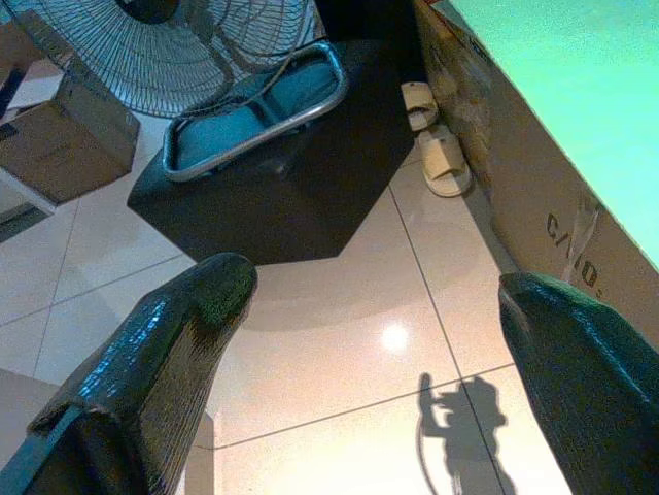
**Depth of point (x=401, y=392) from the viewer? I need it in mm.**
795 mm

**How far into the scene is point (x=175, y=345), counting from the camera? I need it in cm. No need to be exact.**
7 cm

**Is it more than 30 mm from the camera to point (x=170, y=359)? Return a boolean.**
true

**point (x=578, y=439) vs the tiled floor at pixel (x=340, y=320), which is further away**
the tiled floor at pixel (x=340, y=320)

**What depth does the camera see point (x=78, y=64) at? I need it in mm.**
686 mm

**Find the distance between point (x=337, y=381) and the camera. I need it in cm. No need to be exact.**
85 cm

